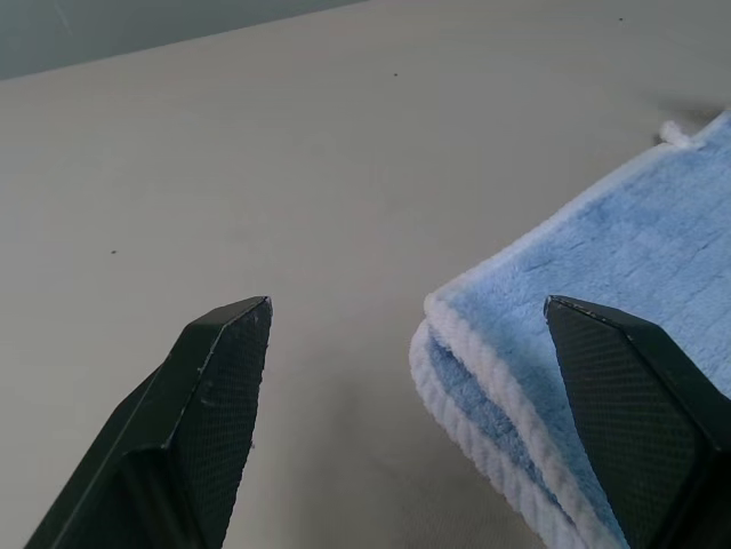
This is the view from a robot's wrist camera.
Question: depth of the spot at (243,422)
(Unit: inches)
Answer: about 3.2 in

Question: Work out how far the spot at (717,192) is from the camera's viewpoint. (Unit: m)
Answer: about 0.209 m

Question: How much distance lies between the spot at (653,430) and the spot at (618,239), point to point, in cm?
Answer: about 14.2 cm

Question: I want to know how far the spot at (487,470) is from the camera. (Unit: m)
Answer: about 0.130 m

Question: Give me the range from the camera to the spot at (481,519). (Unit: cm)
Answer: about 12.1 cm

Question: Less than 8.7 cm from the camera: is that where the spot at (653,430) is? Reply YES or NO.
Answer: YES

